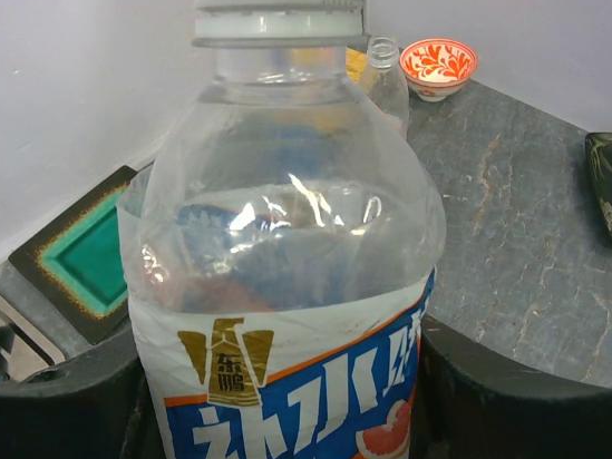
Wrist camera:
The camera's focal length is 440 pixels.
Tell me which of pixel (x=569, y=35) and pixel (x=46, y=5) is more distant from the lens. pixel (x=569, y=35)
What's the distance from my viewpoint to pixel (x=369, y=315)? 7.1 cm
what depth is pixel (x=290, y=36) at 7.1 cm
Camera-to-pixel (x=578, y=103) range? 67.6 cm
